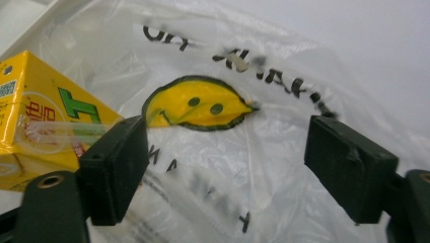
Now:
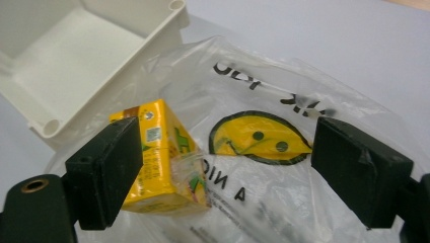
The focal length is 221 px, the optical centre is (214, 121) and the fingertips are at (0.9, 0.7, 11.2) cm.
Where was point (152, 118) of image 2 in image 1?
[11, 74]
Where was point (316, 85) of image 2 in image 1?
[235, 27]
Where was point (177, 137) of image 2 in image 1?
[67, 99]
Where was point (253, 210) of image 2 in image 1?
[185, 183]
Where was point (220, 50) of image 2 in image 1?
[128, 4]
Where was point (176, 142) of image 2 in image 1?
[62, 104]
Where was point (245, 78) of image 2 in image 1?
[180, 41]
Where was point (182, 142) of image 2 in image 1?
[78, 107]
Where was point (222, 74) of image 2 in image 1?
[155, 40]
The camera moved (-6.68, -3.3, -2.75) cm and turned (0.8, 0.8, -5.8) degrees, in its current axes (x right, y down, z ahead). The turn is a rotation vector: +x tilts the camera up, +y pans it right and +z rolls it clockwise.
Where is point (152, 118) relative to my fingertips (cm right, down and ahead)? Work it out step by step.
Match in image 1: (11, 74)
Lens distortion: small
Without the rotation = (11, 74) rotated by (-0.8, -0.8, 5.8) degrees = (12, 56)
Disparity in x = 12 - 152 = -140 px
Pixels from centre = 12 - 214 = -202 px
Depth = (focal length * move right - pixels from centre * move ahead) / disparity = (221 * (-6.68) - (-202) * (-2.75)) / (-140) = (-1476.28 - 555.5) / (-140) = -2031.78 / (-140) = 14.5 cm
Right of the camera = (x - centre x) * depth / focal length = (152 - 214) * 14.5 / 221 = -4.1 cm
Down from the camera = (y - centre y) * depth / focal length = (118 - 121) * 14.5 / 221 = -0.2 cm
From the fingertips = (right, down, depth) - fingertips = (-4.1, -0.2, 14.5) - (0.9, 0.7, 11.2) = (-5.0, -0.9, 3.3) cm
Between the fingers? no
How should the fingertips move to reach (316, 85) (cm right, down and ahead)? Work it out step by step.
Match in image 1: (235, 27)
Lens distortion: small
Without the rotation = (235, 27) rotated by (-0.8, -0.8, 5.8) degrees = (241, 33)
Disparity in x = 241 - 316 = -75 px
Pixels from centre = 241 - 214 = 27 px
Depth = (focal length * move right - pixels from centre * move ahead) / disparity = (221 * (-6.68) - 27 * (-2.75)) / (-75) = (-1476.28 - (-74.25)) / (-75) = -1402.03 / (-75) = 18.7 cm
Right of the camera = (x - centre x) * depth / focal length = (316 - 214) * 18.7 / 221 = 8.6 cm
Down from the camera = (y - centre y) * depth / focal length = (85 - 121) * 18.7 / 221 = -3.0 cm
From the fingertips = (right, down, depth) - fingertips = (8.6, -3.0, 18.7) - (0.9, 0.7, 11.2) = (7.7, -3.7, 7.5) cm
Between the fingers? no
